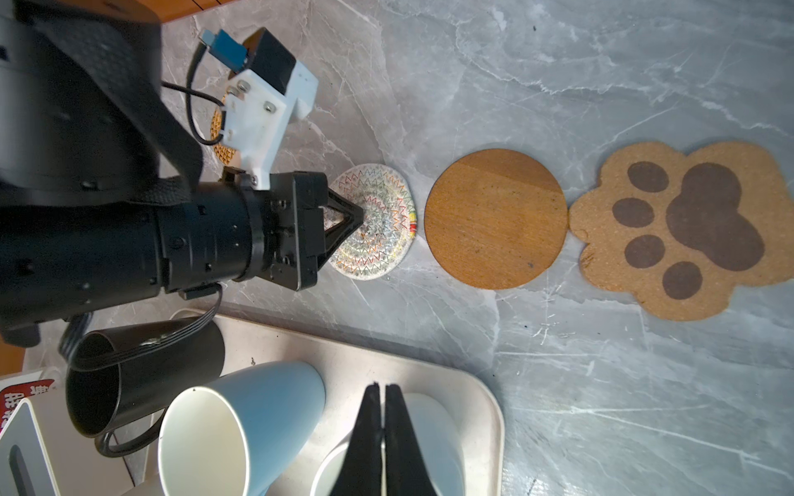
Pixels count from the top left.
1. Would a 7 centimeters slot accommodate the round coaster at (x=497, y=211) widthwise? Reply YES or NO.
NO
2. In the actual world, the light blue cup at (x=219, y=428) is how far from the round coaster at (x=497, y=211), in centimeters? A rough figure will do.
28 centimeters
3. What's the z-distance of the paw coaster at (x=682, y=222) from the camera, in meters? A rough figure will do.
0.19 meters
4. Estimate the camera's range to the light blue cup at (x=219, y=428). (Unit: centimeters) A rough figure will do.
23 centimeters
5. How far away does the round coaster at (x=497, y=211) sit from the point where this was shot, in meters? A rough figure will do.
0.23 meters
